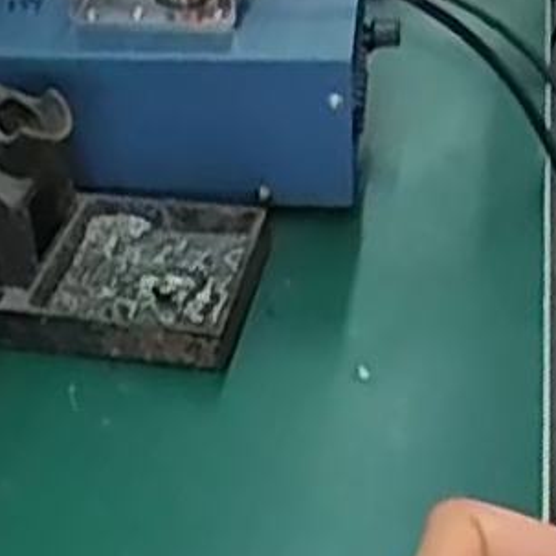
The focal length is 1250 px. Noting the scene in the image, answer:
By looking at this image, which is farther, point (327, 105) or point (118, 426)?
point (327, 105)

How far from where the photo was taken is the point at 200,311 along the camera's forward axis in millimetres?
431

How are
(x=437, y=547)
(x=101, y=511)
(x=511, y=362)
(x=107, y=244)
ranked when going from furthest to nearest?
(x=107, y=244), (x=511, y=362), (x=101, y=511), (x=437, y=547)

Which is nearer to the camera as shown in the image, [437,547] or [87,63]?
[437,547]

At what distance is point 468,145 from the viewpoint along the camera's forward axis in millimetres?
512

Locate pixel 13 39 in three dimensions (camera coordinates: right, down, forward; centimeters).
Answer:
(-10.0, -9.1, 47.2)

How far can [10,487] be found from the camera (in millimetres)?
374

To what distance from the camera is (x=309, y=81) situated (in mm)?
449

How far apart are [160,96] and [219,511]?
6.58 inches

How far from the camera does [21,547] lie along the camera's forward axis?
356 millimetres

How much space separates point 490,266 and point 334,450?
0.108 meters

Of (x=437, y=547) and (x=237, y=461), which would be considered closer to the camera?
(x=437, y=547)

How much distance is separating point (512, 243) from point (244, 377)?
12.3 centimetres

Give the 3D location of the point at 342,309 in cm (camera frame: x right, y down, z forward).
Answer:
(2.3, 1.1, 44.8)

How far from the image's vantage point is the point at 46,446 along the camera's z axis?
38.3 cm

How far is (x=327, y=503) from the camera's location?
14.67 inches

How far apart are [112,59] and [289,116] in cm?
6.8

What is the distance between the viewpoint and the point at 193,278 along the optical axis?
0.445m

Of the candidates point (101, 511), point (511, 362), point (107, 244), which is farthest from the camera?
point (107, 244)

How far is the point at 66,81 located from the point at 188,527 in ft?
0.598

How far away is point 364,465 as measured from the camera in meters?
0.385

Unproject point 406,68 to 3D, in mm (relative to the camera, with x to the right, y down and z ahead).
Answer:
(56, -90, 537)

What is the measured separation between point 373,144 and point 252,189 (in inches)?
2.98
